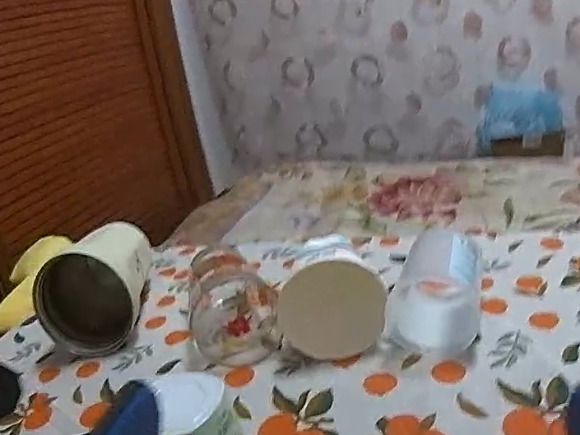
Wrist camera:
Where the white paper cup near (88, 288) is the reference, is the frosted plastic cup near (436, 295) right or left of it in the photo?
Right.
Is the frosted plastic cup near (436, 295) too wide to fit between the fingers when they open to 7 centimetres? Yes or no?
No.
